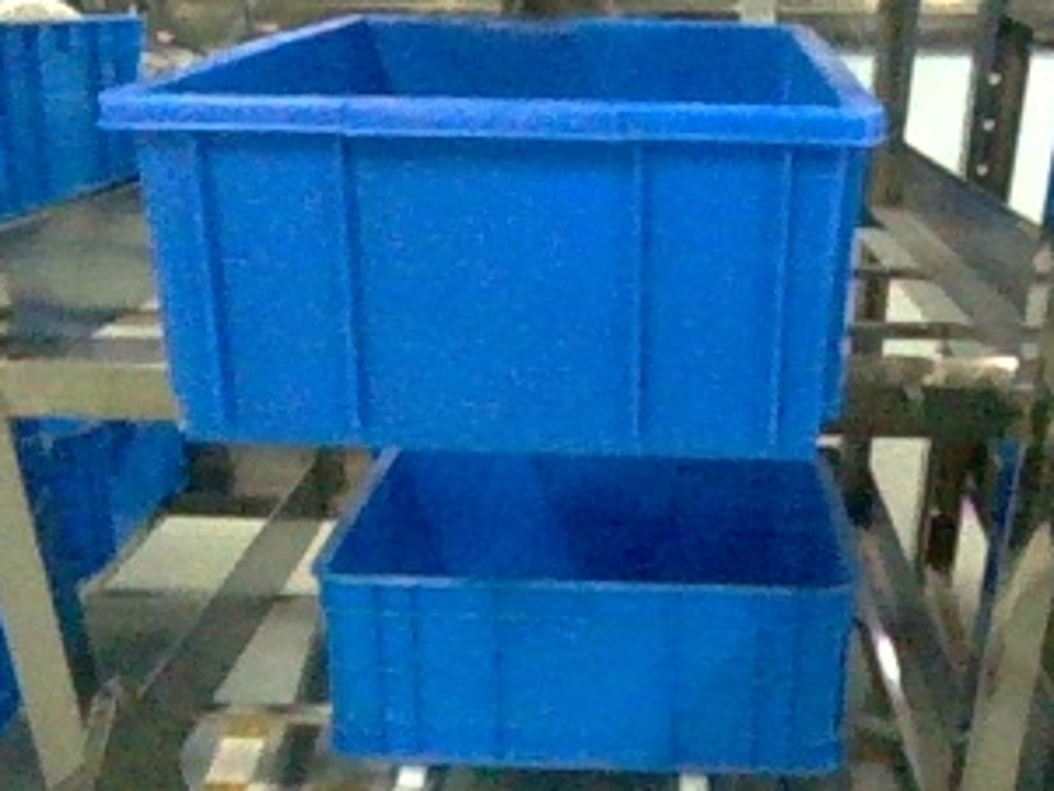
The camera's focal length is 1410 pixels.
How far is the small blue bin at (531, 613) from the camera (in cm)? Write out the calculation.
Actual size ~ 40.5 cm
Endpoints: (323, 611), (848, 617)
Size in pixels = sqrt((848 - 323)**2 + (617 - 611)**2) = 525 px
Depth = focal length * actual size / size in pixels = 1410 * 40.5 / 525 = 108.8 cm
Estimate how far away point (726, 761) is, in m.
1.126
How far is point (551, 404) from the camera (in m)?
0.684
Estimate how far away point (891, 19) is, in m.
1.385
